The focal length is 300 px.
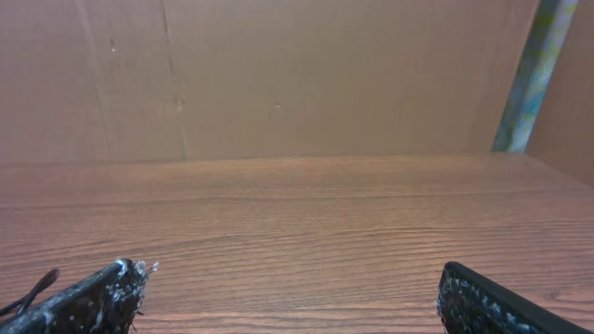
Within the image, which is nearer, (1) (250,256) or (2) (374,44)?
(1) (250,256)

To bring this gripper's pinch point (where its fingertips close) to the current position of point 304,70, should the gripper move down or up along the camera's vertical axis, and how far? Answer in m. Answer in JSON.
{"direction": "up", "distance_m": 0.215}

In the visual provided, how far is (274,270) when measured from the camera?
348mm

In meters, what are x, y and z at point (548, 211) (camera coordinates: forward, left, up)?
(0.458, -0.391, -0.070)

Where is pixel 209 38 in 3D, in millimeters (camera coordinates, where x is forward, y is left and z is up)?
(538, 153, 228)

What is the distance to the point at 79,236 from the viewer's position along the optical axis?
1.321ft

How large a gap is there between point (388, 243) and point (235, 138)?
37.0 centimetres

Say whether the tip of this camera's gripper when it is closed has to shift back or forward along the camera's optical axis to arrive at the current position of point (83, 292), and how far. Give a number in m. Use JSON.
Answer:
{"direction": "back", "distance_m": 0.025}

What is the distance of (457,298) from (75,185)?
62.4 centimetres

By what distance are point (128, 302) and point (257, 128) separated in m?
0.541

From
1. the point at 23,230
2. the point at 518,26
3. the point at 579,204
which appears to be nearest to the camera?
the point at 23,230

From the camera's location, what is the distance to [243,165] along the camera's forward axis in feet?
1.979

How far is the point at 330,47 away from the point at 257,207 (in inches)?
12.67

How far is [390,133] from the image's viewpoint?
636mm

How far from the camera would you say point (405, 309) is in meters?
0.300

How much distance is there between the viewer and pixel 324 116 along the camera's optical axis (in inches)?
24.10

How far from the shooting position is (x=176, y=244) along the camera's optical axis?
1.276 ft

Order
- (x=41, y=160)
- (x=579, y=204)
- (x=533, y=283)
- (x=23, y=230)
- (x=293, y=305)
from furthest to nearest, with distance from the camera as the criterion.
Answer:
(x=41, y=160), (x=579, y=204), (x=23, y=230), (x=533, y=283), (x=293, y=305)

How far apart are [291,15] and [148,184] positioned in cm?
39.3

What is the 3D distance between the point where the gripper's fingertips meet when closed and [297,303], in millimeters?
237

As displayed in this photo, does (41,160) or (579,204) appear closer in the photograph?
(579,204)

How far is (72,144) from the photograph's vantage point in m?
0.604

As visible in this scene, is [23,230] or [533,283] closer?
[533,283]

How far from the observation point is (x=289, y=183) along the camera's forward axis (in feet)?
1.765

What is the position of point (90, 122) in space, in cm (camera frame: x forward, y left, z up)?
(58.8, 40.2, 8.4)

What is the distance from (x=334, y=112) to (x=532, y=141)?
1.436 ft

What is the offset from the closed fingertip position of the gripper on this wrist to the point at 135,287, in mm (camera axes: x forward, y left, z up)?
(-6, 47, -1)
